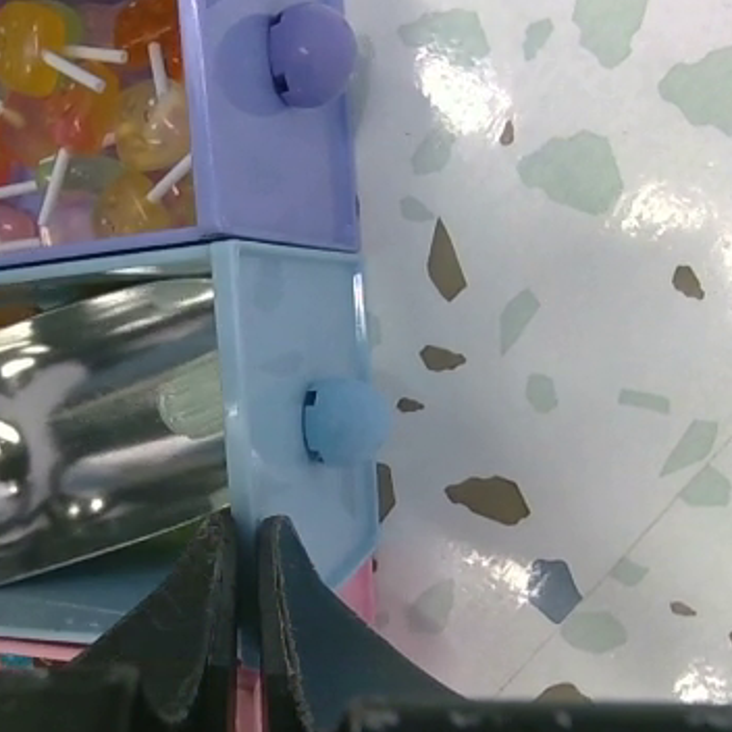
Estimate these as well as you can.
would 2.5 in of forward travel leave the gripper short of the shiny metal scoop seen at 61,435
No
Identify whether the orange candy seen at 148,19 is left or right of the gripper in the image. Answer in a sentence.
To line up with the orange candy seen at 148,19, the gripper must shift left.
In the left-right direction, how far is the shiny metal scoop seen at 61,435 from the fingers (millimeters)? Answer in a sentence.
The left/right gap between the gripper fingers and the shiny metal scoop seen at 61,435 measures 42 mm left.
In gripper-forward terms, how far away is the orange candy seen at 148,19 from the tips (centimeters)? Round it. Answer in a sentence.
The remaining forward travel before the fingers are even with the orange candy seen at 148,19 is 11 cm.
